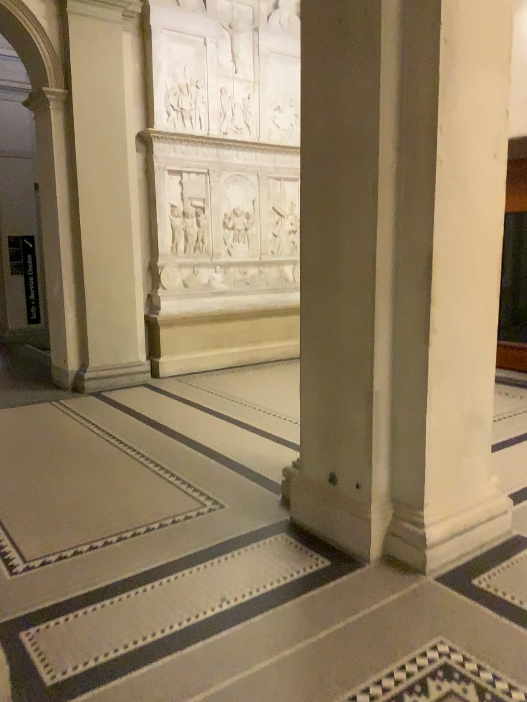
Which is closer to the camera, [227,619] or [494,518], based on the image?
[227,619]

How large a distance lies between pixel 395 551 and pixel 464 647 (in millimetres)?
647

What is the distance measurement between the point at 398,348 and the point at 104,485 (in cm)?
210

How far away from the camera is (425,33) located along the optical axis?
2586 millimetres

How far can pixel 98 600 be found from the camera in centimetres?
255

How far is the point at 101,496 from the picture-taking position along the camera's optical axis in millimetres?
3604

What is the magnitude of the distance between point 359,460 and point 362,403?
296 mm

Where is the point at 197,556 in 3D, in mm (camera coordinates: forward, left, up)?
(2895, 320, -1055)

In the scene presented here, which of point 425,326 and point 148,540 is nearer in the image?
point 425,326

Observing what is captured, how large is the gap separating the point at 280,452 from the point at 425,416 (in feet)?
5.83

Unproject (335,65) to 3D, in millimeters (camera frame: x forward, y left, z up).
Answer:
(2764, -342, 1309)

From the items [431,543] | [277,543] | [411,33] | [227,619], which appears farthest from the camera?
[277,543]

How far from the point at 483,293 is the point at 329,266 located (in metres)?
0.79

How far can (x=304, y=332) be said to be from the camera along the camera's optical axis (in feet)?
10.3

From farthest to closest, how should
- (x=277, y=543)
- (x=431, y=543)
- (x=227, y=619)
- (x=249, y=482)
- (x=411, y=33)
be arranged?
(x=249, y=482) → (x=277, y=543) → (x=431, y=543) → (x=411, y=33) → (x=227, y=619)

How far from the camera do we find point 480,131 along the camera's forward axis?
108 inches

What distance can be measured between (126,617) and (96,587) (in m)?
0.29

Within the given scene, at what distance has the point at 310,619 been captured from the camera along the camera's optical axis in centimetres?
240

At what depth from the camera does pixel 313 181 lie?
2957mm

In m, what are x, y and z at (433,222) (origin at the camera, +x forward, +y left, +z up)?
(2.67, -0.78, 0.55)

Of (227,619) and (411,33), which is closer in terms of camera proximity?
(227,619)

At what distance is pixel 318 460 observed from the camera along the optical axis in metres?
3.16

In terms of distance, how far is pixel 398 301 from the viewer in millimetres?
2840
